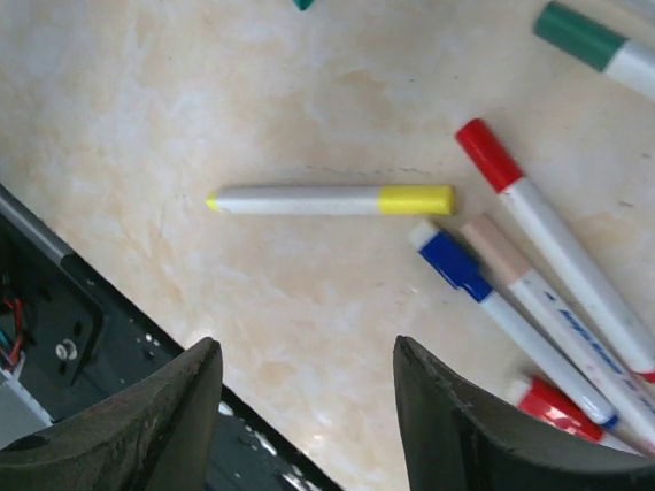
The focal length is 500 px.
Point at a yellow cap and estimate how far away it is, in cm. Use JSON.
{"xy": [403, 200], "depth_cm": 21.2}
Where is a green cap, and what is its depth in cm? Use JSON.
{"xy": [576, 33], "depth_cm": 17.3}
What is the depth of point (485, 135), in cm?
19.5
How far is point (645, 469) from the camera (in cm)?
4.2
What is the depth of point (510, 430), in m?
0.08
